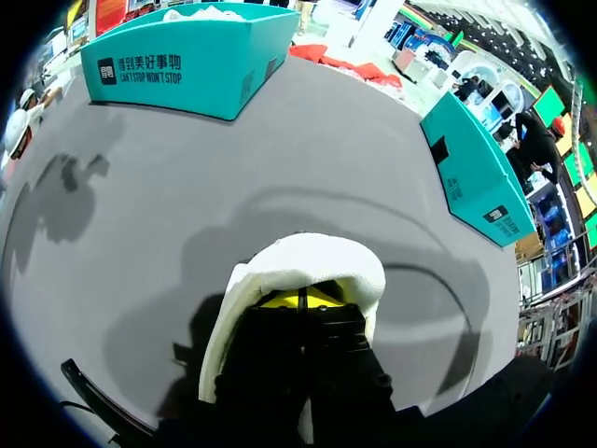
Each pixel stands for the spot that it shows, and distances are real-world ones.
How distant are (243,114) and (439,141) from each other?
415mm

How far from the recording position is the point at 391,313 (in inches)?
7.27

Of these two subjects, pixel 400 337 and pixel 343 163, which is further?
pixel 343 163

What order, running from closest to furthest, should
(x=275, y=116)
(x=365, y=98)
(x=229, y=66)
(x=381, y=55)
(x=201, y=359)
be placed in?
(x=201, y=359) < (x=229, y=66) < (x=275, y=116) < (x=365, y=98) < (x=381, y=55)

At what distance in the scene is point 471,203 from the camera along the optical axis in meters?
0.262

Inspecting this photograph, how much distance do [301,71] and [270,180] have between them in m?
0.327

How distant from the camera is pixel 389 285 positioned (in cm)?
19.9

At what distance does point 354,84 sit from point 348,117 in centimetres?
19.0

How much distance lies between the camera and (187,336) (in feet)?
0.399

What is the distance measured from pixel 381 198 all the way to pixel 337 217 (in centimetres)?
8.1

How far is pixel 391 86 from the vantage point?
1868 mm

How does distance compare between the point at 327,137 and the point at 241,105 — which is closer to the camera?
the point at 241,105

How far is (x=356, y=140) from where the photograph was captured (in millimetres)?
292

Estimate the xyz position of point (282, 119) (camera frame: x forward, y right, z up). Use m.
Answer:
(0.262, -0.030, 0.137)

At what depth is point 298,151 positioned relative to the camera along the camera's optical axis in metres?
0.242

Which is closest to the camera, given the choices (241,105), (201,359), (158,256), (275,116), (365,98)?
(201,359)

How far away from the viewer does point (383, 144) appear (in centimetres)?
31.6

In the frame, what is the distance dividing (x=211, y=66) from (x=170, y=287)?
0.232 m

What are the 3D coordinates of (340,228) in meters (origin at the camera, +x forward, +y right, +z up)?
(0.212, 0.041, -0.014)

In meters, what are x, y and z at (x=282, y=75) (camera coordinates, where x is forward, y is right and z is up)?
(0.330, -0.042, 0.285)

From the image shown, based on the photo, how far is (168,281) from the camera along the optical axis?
0.446ft

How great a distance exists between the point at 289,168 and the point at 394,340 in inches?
9.17
